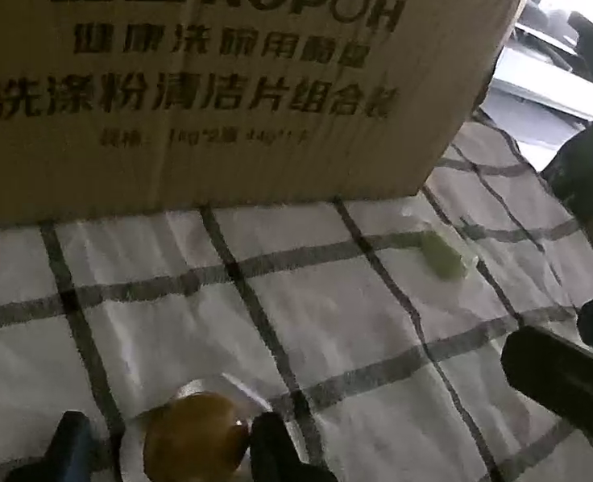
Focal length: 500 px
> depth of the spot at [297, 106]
0.162 m
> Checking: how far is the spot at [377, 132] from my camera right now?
0.188 m
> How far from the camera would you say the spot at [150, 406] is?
0.127 m
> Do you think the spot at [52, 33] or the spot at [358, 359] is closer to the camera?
The spot at [52, 33]
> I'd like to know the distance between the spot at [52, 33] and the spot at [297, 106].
0.082 m
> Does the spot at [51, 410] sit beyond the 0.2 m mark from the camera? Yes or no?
No
